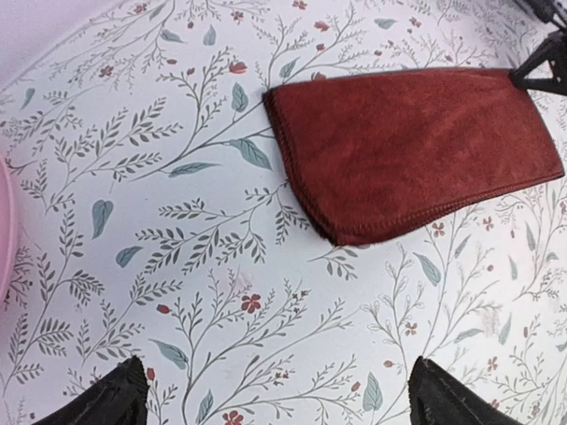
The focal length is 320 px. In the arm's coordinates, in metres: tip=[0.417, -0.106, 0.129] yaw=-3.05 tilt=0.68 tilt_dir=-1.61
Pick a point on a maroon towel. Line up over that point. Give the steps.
Maroon towel: pixel (389, 151)
Where the gripper would land: (260, 332)
Offset right in the image ≈ 0.103 m
Offset up in the image ≈ 0.139 m
Image right, in the arm's axes = (cos(yaw), sin(yaw)) = (cos(-3.05), sin(-3.05)) = (-0.996, -0.091)
Image up, in the arm's axes = (-sin(yaw), cos(yaw)) = (0.091, -0.996)
Move = offset right · image right + offset up · image up = 0.103 · (-0.996, -0.091) + 0.139 · (0.091, -0.996) = (-0.090, -0.148) m
Target = tip + move = (0.417, -0.106) + (-0.090, -0.148) = (0.327, -0.254) m
Distance to move = √((-0.090)² + (-0.148)²) = 0.173 m
Lined up to begin with (within 0.02 m)? 0.173 ≥ 0.02, so no
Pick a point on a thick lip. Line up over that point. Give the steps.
Thick lip: pixel (13, 235)
Where the gripper would land: (260, 332)
Offset right in the image ≈ -0.191 m
Offset up in the image ≈ 0.060 m
Image right, in the arm's axes = (cos(yaw), sin(yaw)) = (cos(-3.05), sin(-3.05)) = (-0.996, -0.091)
Image up, in the arm's axes = (-sin(yaw), cos(yaw)) = (0.091, -0.996)
Move = offset right · image right + offset up · image up = -0.191 · (-0.996, -0.091) + 0.060 · (0.091, -0.996) = (0.196, -0.042) m
Target = tip + move = (0.417, -0.106) + (0.196, -0.042) = (0.613, -0.148) m
Distance to move = √(0.196² + (-0.042)²) = 0.200 m
Lined up to begin with (within 0.02 m)? 0.200 ≥ 0.02, so no
